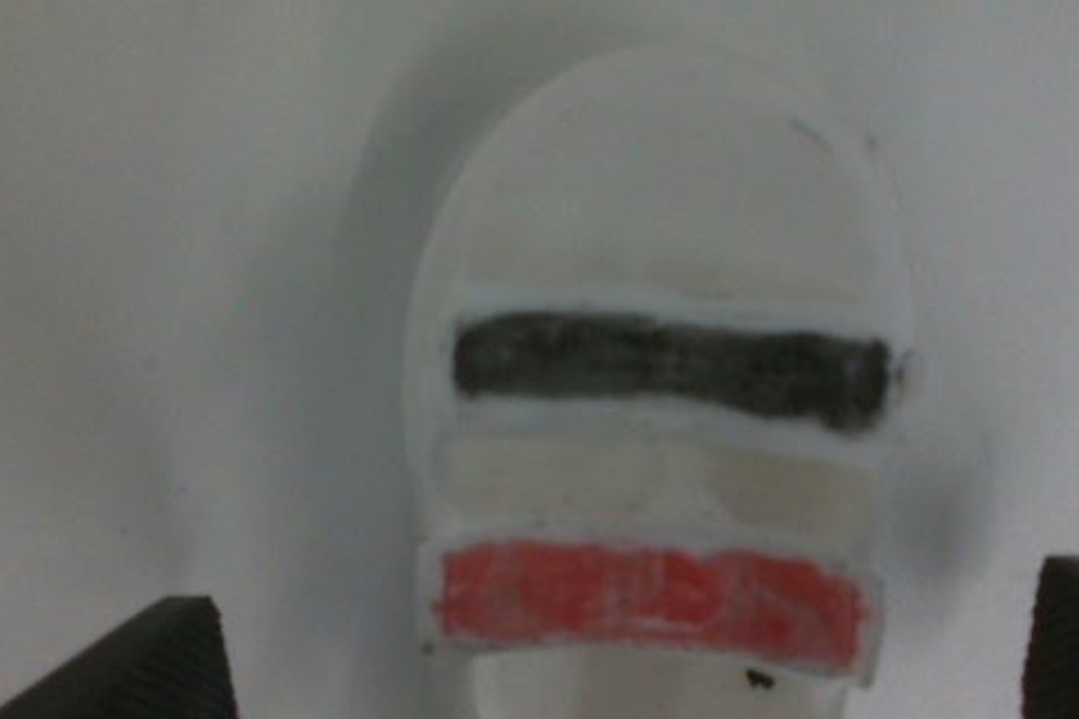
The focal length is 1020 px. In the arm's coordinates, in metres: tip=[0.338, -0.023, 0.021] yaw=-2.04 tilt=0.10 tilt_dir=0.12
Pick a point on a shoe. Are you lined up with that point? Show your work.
Shoe: pixel (654, 451)
Where the gripper would land: (624, 656)
Error right in the image ≈ 0.005 m
Error up in the image ≈ 0.030 m
Image right, in the arm's axes = (cos(yaw), sin(yaw)) = (cos(-2.04), sin(-2.04)) = (-0.452, -0.892)
Image up, in the arm's axes = (-sin(yaw), cos(yaw)) = (0.892, -0.452)
Move = error right × image right + error up × image up = 0.005 × (-0.452, -0.892) + 0.030 × (0.892, -0.452) = (0.024, -0.018) m
Target = tip + move = (0.338, -0.023) + (0.024, -0.018) = (0.362, -0.041) m
Length of the move = √(0.024² + (-0.018)²) = 0.030 m
Lined up (within 0.02 m)? 0.030 ≥ 0.02, so no
